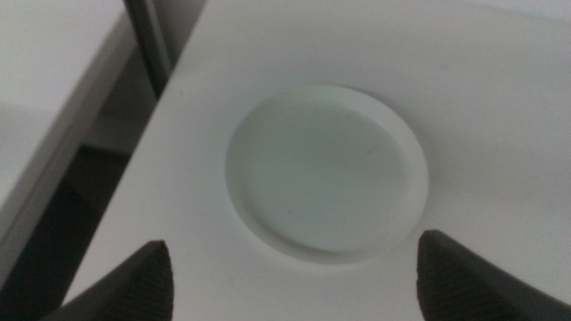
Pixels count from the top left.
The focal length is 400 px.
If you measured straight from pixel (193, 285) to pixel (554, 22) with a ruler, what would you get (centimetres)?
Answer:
approx. 52 cm
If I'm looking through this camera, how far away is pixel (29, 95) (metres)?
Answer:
approx. 0.39 m
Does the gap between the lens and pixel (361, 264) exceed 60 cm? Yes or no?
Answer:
no
